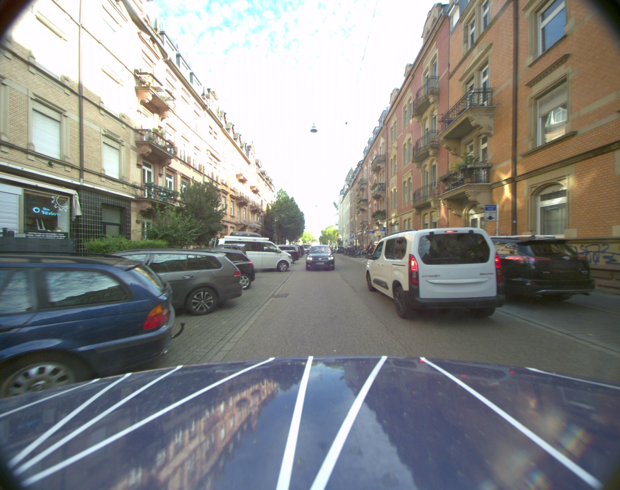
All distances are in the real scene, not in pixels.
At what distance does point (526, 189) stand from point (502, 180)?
116cm

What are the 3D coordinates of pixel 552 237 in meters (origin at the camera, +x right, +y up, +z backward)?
(9.05, 0.38, -8.18)

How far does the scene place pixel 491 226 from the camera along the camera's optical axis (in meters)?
9.94

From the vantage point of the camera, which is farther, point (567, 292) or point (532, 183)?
point (532, 183)

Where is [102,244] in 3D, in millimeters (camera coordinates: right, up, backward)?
(-9698, 125, -10137)

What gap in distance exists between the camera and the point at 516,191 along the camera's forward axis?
29.2ft

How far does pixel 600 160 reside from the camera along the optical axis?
20.7 feet

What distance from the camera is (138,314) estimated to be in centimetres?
232

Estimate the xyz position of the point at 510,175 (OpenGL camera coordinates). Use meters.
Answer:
(8.30, 2.98, -9.08)

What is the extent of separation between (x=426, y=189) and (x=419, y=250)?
14.8 metres

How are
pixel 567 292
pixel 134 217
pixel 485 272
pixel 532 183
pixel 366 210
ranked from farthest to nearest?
1. pixel 366 210
2. pixel 134 217
3. pixel 532 183
4. pixel 567 292
5. pixel 485 272

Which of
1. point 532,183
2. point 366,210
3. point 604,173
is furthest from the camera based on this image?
point 366,210

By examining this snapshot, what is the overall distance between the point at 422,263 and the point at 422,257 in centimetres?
10

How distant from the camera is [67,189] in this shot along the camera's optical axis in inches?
406

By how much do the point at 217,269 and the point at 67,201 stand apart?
1092cm

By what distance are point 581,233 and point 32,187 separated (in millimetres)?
20018

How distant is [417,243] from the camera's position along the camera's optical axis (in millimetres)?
4079

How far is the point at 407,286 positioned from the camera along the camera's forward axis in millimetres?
4064

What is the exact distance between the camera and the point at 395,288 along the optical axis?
4.54m

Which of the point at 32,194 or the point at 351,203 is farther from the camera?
the point at 351,203

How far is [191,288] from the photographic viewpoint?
184 inches

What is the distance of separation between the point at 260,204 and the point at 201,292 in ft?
139

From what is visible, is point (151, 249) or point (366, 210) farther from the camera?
point (366, 210)
